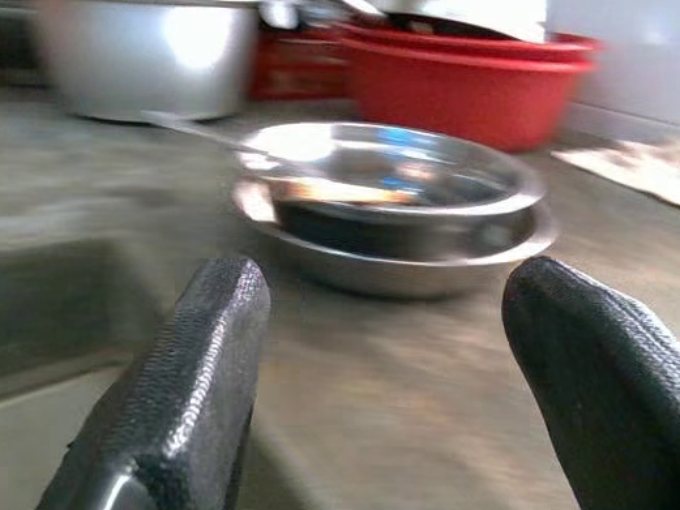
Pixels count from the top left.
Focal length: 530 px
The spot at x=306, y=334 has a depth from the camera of 0.222 m.
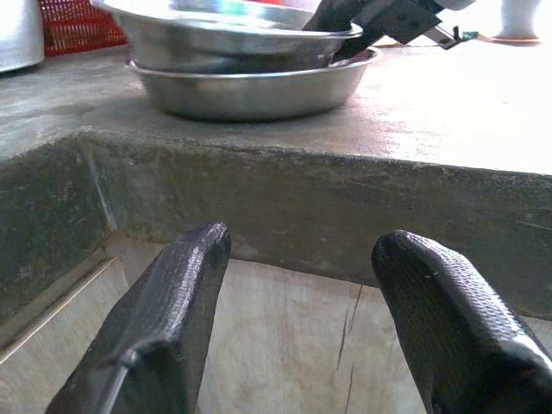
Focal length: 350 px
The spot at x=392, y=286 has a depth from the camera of 0.091 m.
